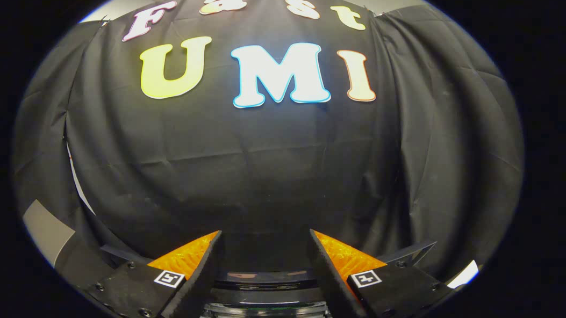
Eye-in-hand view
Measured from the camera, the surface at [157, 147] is 56 centimetres away.
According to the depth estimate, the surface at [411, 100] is 60 centimetres from the camera.
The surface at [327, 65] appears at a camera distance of 63 centimetres.
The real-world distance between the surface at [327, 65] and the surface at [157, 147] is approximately 79 centimetres.
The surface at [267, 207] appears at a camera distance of 68 centimetres.
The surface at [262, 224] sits 69 centimetres from the camera.
